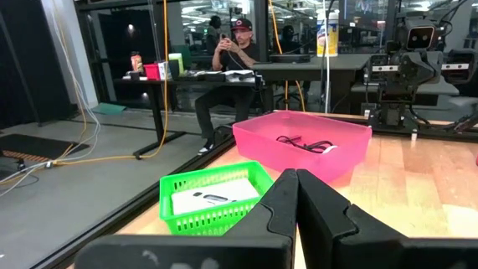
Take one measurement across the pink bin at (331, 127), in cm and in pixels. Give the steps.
True span ≈ 28.3 cm
Edges: (233, 130), (364, 158)
Span in the image = √((364 − 233)² + (158 − 130)²) = 134 px
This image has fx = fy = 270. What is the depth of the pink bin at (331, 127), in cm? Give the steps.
Depth = focal length × true span ÷ span in the image = 270 × 28.3 ÷ 134 = 57.0 cm
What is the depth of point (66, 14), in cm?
390.0
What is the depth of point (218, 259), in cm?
3.6
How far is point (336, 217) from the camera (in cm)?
6.7
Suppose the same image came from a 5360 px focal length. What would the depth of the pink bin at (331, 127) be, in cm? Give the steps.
Depth = focal length × true span ÷ span in the image = 5360 × 28.3 ÷ 134 = 1132.0 cm
